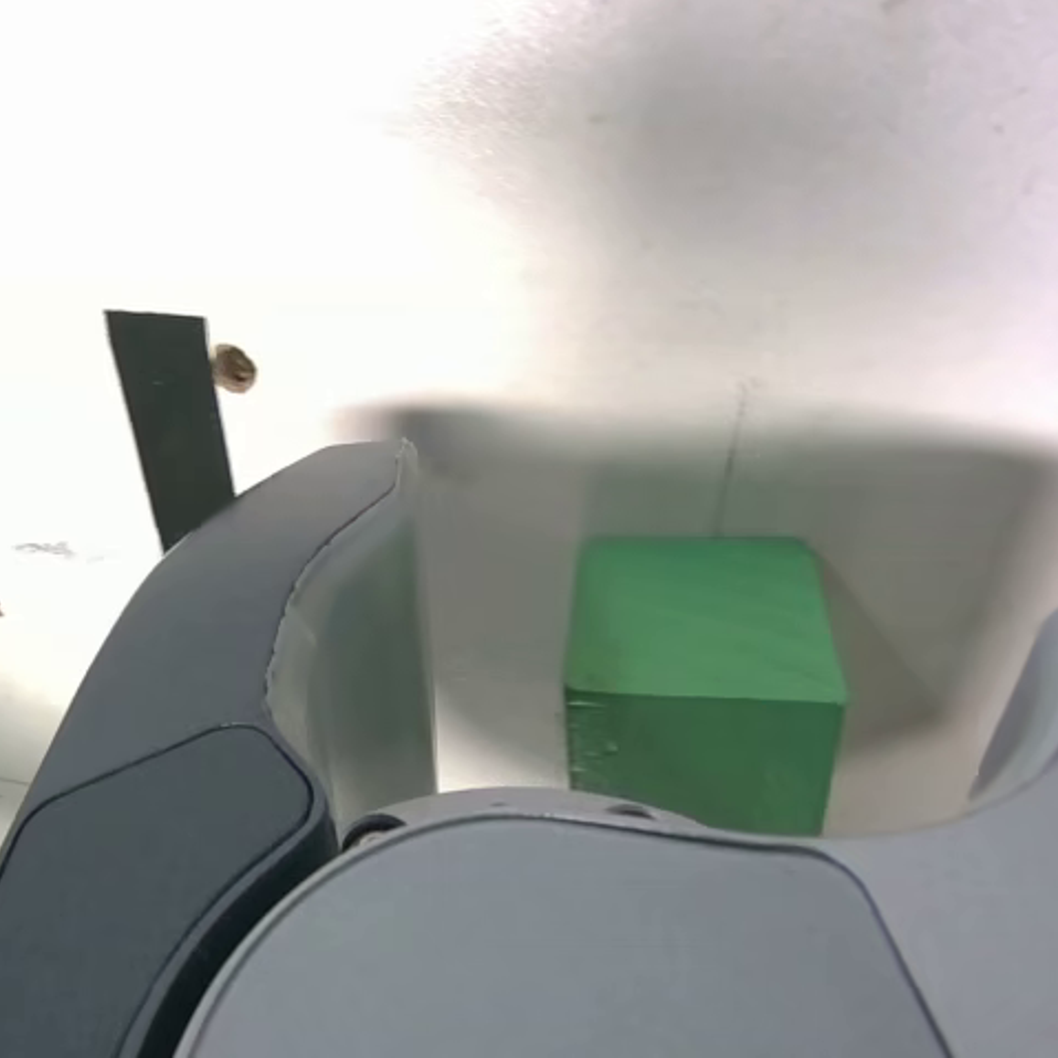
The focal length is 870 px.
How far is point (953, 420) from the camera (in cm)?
13.2
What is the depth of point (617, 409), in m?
0.144
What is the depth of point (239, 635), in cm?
8.3
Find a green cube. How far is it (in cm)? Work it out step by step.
Location: (707, 679)
Opposite edges: (564, 685), (847, 685)
Size in the image = 847 - 564 = 283 px
True size ≈ 4.0 cm
Distance = focal length × true size / size in the image = 870 × 4.0 / 283 = 12.3 cm
